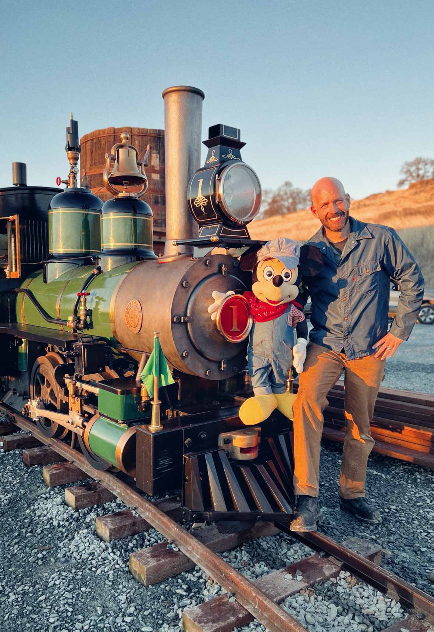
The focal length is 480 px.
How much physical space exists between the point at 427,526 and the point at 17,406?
4.41 m

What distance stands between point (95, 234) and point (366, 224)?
3.33 m

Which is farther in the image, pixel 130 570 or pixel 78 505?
pixel 78 505

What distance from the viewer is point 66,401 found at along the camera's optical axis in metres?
4.36

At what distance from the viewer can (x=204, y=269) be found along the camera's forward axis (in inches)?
123

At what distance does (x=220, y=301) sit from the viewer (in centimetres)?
304

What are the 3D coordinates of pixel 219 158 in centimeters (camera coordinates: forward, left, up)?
(329, -2, 108)

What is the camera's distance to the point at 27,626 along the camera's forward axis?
93.1 inches

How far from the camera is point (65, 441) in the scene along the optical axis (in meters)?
4.80

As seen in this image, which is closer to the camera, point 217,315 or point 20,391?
point 217,315

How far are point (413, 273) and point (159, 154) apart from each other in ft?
30.6

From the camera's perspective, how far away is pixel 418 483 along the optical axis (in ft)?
13.5

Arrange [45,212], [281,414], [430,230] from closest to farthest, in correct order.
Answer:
[281,414]
[45,212]
[430,230]

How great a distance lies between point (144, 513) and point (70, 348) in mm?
1532

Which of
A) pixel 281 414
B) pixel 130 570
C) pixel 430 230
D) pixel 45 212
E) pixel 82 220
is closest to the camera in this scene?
pixel 130 570

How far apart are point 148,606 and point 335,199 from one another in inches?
102

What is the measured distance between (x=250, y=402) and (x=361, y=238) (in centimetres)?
130

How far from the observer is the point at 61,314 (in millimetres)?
4750

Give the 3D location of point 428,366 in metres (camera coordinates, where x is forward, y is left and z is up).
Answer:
(10.16, -4.45, -1.07)

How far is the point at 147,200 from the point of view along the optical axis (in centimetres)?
1092

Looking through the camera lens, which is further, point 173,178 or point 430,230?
point 430,230

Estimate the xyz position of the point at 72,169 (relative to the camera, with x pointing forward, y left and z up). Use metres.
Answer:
(5.72, 1.71, 1.74)

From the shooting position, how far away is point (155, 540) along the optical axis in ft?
10.1
